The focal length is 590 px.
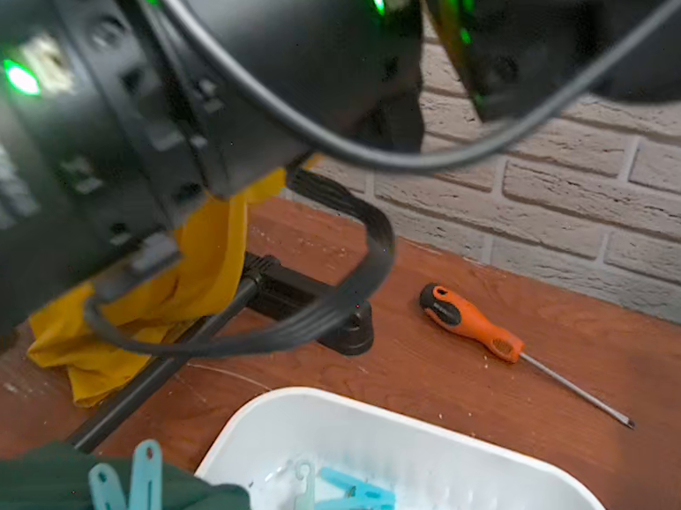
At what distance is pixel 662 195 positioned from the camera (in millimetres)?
547

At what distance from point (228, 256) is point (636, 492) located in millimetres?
329

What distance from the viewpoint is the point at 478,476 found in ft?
1.28

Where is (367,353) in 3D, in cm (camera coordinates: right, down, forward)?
(2.4, 8.2, 53.2)

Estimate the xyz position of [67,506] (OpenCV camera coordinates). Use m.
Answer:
(-0.123, 0.106, 0.271)

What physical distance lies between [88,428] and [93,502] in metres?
0.19

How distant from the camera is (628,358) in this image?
1.735 feet

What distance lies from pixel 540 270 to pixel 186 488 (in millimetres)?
474

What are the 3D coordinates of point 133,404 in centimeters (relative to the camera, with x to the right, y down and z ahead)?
(-15.6, 10.5, 45.2)

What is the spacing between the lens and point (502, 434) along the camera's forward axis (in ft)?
1.53

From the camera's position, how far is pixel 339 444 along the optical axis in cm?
41.8

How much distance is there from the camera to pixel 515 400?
49.2 centimetres

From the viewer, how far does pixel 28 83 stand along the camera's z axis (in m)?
0.10

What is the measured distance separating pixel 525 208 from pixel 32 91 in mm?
580

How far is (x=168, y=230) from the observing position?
11.8cm

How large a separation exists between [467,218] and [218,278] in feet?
1.08

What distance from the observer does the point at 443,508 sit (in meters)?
0.41

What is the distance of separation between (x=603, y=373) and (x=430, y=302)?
0.16 meters
